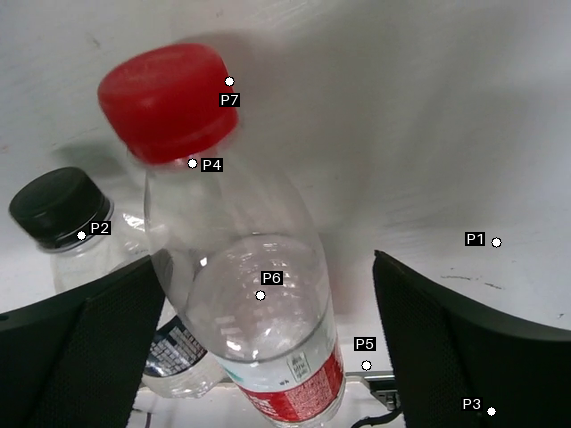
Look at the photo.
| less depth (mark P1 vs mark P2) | mark P2 |
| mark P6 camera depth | 0.13 meters |
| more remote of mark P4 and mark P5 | mark P5 |
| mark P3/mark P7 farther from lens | mark P7 |
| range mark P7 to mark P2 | 0.08 meters |
